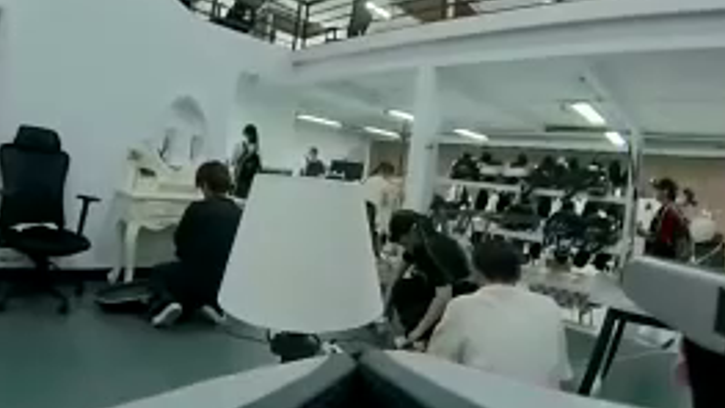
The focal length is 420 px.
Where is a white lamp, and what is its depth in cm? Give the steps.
Location: (304, 260)
Edges: (297, 329), (314, 179)
Span in pixels = sqrt((314 - 297)**2 + (329 - 179)**2) = 151 px
Real span ~ 17.3 cm
Depth = focal length * real span / span in pixels = 420 * 17.3 / 151 = 48.1 cm
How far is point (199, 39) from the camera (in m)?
3.544
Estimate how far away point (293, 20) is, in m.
6.405
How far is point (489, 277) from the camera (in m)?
1.459
